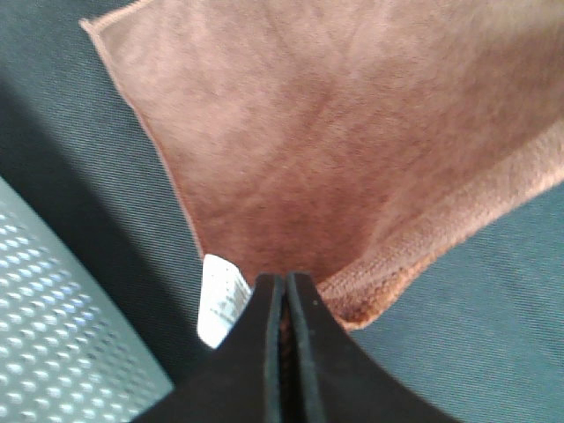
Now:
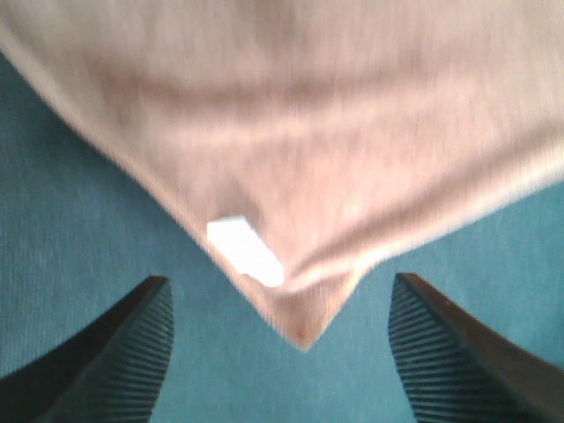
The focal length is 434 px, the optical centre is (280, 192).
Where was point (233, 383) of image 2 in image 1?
out of view
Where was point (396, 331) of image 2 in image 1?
on the gripper
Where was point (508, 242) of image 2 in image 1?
out of view
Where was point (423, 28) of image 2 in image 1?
[505, 212]
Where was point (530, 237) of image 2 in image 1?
out of view
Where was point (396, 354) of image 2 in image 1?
on the gripper
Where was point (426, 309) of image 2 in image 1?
on the gripper
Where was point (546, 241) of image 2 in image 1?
out of view
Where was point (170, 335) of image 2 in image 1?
on the gripper
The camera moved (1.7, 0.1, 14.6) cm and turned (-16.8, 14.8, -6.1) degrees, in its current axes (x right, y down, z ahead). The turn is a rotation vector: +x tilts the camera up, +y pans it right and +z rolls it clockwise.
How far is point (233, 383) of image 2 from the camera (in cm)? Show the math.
In image 1: out of view, so can't triangulate
Depth by eye ≈ 23.5 cm
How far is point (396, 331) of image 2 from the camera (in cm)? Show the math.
In image 1: it moves with the camera, so can't triangulate
Depth by eye ≈ 11.6 cm
